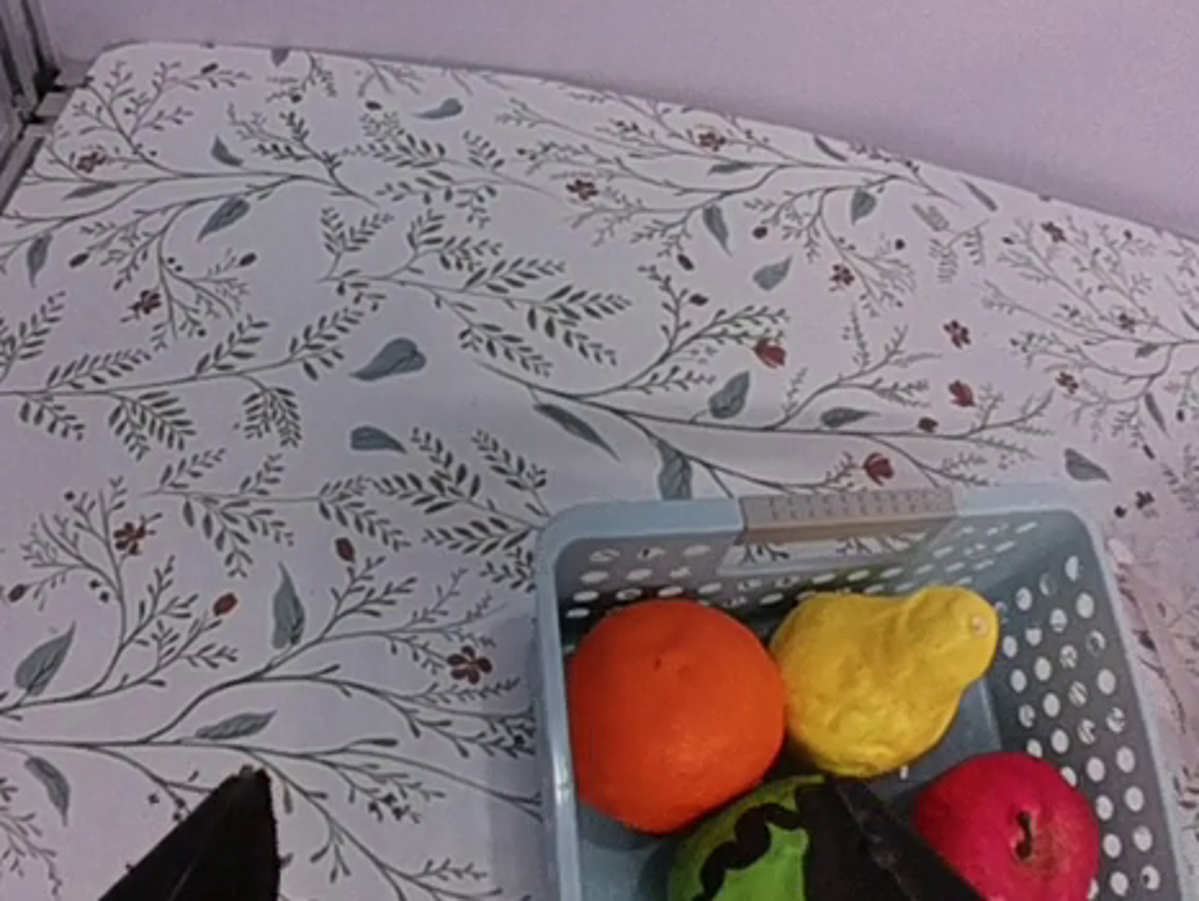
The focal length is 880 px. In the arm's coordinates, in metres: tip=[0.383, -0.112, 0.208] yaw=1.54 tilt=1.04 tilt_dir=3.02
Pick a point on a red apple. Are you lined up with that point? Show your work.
Red apple: at (1002, 814)
Spot straight below the gripper: (448, 870)
Gap right in the image ~ 0.171 m
Gap up in the image ~ 0.004 m
Image right, in the arm's axes = (cos(yaw), sin(yaw)) = (cos(1.54), sin(1.54)) = (0.031, 1.000)
Image up, in the arm's axes = (-sin(yaw), cos(yaw)) = (-1.000, 0.031)
Move = gap right * image right + gap up * image up = 0.171 * (0.031, 1.000) + 0.004 * (-1.000, 0.031) = (0.001, 0.171) m
New position = tip + move = (0.383, -0.112) + (0.001, 0.171) = (0.384, 0.059) m
Length of the move = sqrt(0.001**2 + 0.171**2) = 0.171 m
Lined up (within 0.02 m)? 0.171 >= 0.02, so no
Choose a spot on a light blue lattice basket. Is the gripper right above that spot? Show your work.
Light blue lattice basket: at (1058, 701)
Spot straight below the gripper: (448, 870)
Gap right in the image ~ 0.222 m
Gap up in the image ~ 0.045 m
Image right, in the arm's axes = (cos(yaw), sin(yaw)) = (cos(1.54), sin(1.54)) = (0.031, 1.000)
Image up, in the arm's axes = (-sin(yaw), cos(yaw)) = (-1.000, 0.031)
Move = gap right * image right + gap up * image up = 0.222 * (0.031, 1.000) + 0.045 * (-1.000, 0.031) = (-0.038, 0.223) m
New position = tip + move = (0.383, -0.112) + (-0.038, 0.223) = (0.345, 0.111) m
Length of the move = sqrt((-0.038)**2 + 0.223**2) = 0.226 m
Lined up (within 0.02 m)? 0.226 >= 0.02, so no
